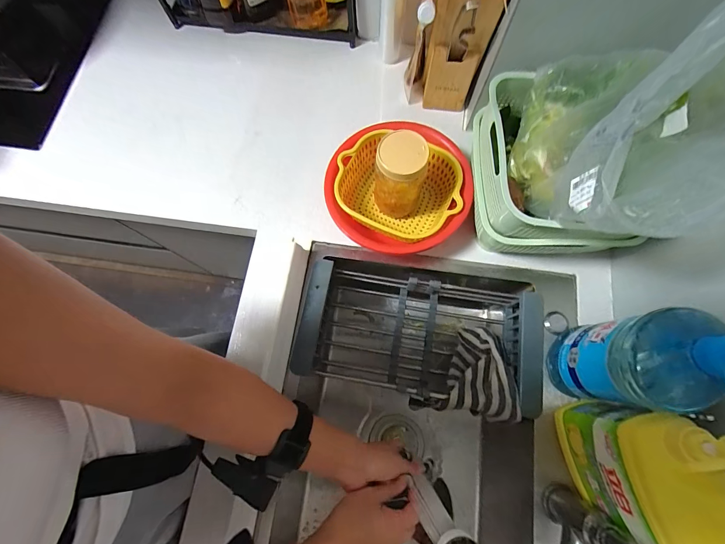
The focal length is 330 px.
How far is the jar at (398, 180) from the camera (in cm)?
50.3
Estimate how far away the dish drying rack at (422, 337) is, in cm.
56.0
